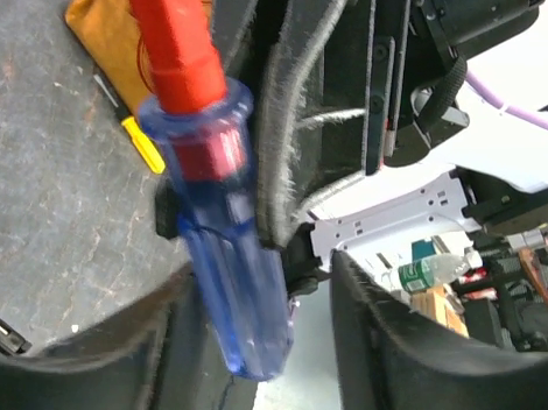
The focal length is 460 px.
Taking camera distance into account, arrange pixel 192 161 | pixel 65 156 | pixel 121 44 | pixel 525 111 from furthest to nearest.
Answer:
pixel 121 44
pixel 65 156
pixel 525 111
pixel 192 161

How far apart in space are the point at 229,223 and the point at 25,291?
0.405 metres

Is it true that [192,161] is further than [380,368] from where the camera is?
Yes

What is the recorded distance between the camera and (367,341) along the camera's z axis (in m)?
0.078

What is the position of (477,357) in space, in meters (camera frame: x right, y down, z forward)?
(0.018, 0.013, 0.040)

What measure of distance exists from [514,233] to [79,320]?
46.3 cm

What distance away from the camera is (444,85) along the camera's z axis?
25.9 cm

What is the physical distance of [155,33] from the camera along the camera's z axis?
7.8 centimetres

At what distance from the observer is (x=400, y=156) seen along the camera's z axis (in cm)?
29.0

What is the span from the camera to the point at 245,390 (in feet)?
1.987

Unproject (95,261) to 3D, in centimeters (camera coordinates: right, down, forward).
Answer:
(-19.7, 6.2, 50.2)

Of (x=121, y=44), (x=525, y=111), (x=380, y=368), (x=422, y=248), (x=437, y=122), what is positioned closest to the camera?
(x=380, y=368)

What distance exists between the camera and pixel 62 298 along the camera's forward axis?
45.6 centimetres

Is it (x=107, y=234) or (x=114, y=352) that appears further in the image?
(x=107, y=234)

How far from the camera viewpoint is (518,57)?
2.302 feet

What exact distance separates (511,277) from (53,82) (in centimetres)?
326.2

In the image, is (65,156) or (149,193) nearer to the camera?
(65,156)

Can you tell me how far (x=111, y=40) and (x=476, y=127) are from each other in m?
0.455

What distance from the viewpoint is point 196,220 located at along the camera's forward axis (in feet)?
0.343

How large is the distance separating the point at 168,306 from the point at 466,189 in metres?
0.458

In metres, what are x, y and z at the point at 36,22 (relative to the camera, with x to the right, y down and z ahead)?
(-0.291, -0.224, 0.552)

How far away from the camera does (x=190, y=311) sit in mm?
97

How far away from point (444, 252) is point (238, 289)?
38.34 inches
